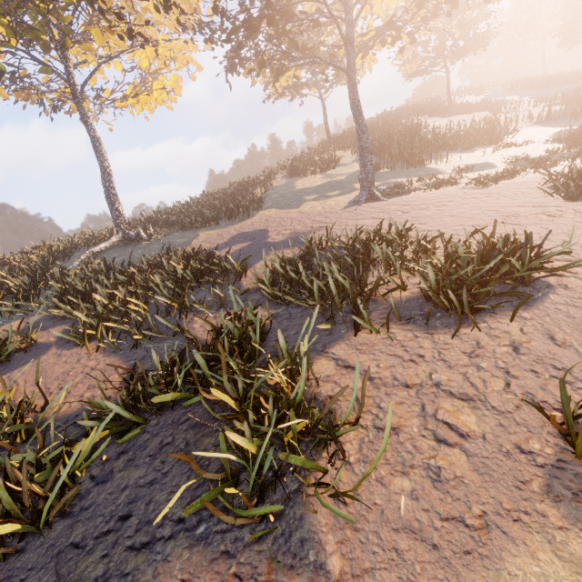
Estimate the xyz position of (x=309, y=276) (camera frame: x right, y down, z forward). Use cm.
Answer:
(50, -38, 786)

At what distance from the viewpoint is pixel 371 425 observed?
3.83 metres

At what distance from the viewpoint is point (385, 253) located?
302 inches

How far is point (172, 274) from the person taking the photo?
1058 centimetres

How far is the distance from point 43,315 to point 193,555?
1082 centimetres

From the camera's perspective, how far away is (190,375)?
5.32 metres

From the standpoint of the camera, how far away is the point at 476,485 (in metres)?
3.10

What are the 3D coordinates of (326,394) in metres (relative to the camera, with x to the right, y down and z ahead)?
(0.54, 1.57, 4.41)

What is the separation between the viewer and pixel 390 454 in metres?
3.47

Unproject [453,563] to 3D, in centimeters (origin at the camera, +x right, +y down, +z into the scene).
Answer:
(145, 243, 260)

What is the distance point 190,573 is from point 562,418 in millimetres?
4534

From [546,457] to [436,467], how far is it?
4.00 ft

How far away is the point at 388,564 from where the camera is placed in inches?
104

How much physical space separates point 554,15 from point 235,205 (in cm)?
6203

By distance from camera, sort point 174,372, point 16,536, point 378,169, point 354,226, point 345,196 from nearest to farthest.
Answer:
point 16,536, point 174,372, point 354,226, point 345,196, point 378,169

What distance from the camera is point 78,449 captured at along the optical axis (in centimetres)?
336

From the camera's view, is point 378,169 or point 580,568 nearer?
point 580,568

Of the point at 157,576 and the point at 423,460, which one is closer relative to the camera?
the point at 157,576

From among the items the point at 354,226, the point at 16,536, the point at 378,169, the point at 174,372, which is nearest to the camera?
the point at 16,536

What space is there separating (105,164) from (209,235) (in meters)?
8.01

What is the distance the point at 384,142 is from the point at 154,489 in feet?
102

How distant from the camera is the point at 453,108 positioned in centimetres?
3216

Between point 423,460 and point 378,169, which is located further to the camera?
point 378,169
